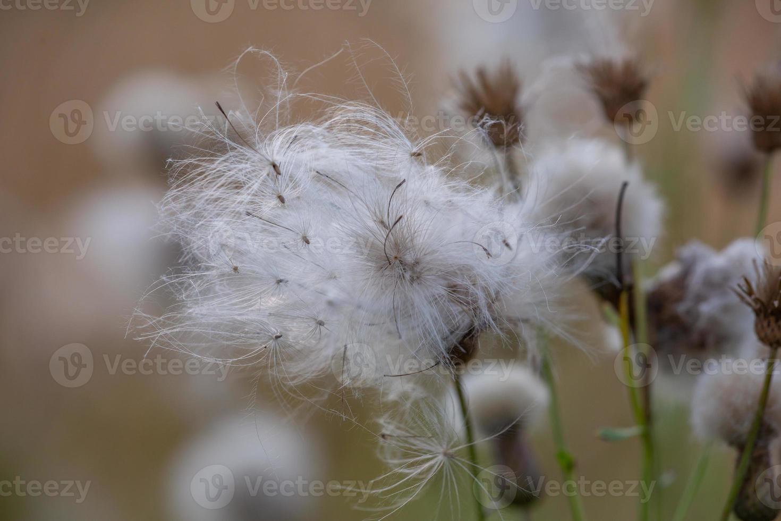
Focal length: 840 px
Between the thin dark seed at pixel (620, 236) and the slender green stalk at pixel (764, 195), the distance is 0.028m.
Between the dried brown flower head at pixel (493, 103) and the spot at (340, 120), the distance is 0.022m.
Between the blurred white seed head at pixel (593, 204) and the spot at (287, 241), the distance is 0.048m.
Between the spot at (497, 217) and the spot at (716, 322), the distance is 0.043m.
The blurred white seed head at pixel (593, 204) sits 0.124m from the camera.
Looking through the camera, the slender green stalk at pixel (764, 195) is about 0.123m away.
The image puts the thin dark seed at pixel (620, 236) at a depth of 0.112m.
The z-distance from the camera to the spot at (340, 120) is 0.108m.
